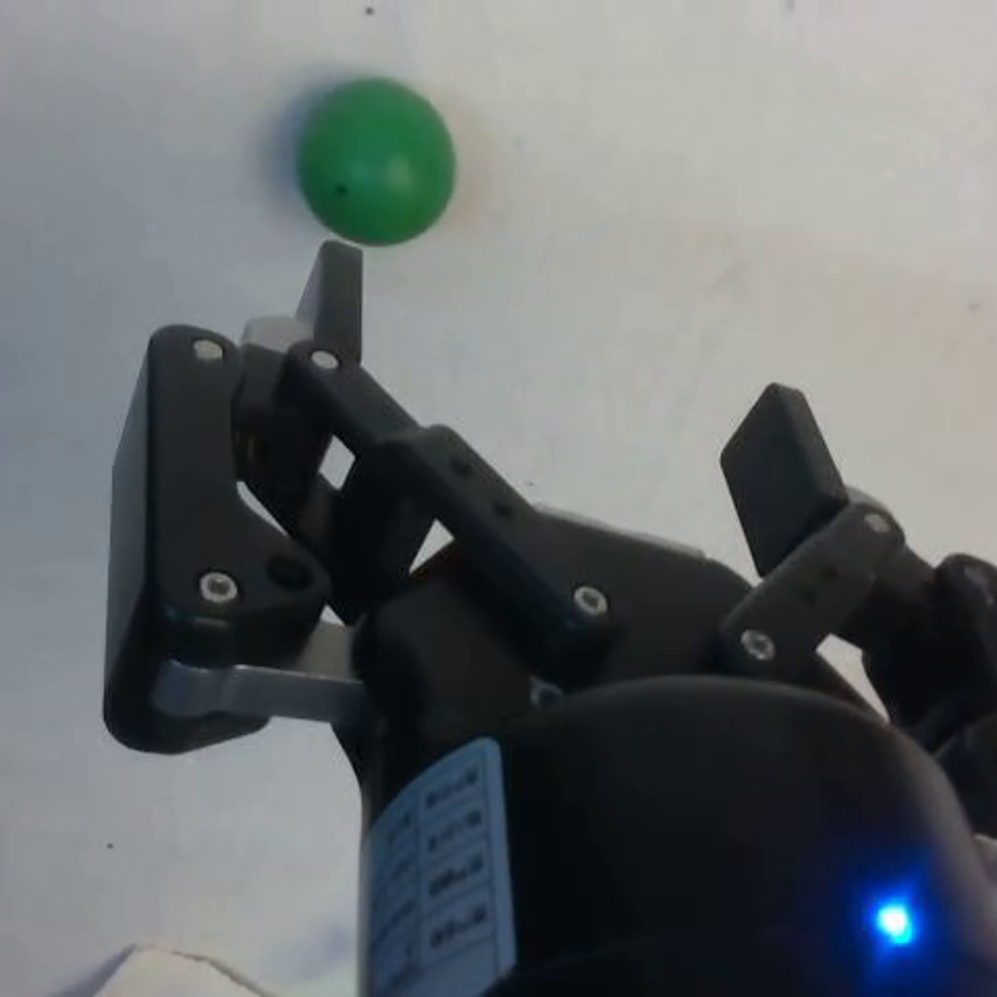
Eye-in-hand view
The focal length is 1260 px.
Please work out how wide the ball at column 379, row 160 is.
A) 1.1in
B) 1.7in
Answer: B) 1.7in
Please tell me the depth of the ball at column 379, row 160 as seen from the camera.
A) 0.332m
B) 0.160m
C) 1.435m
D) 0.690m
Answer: A) 0.332m
